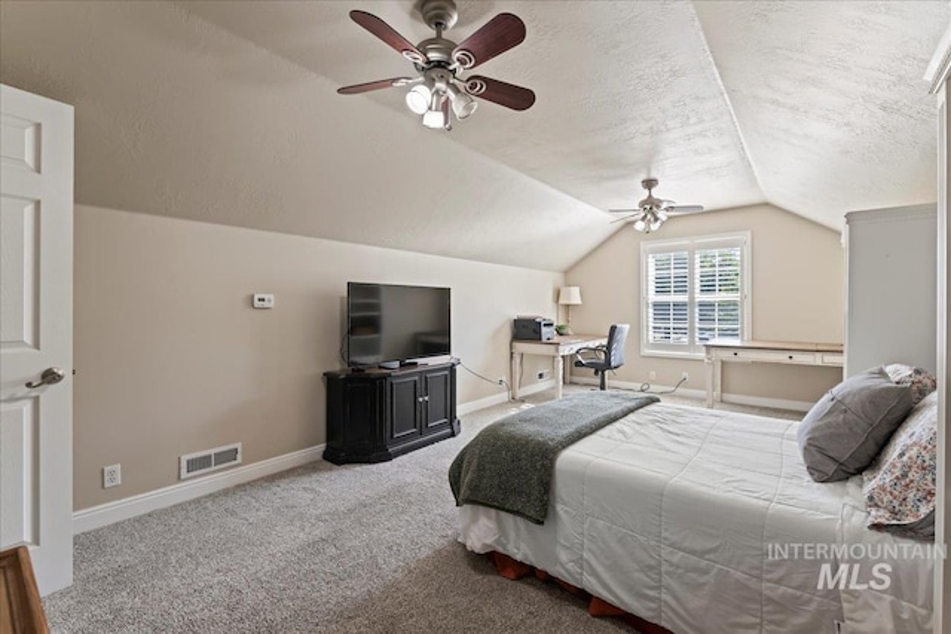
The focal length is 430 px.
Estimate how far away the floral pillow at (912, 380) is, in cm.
171.4
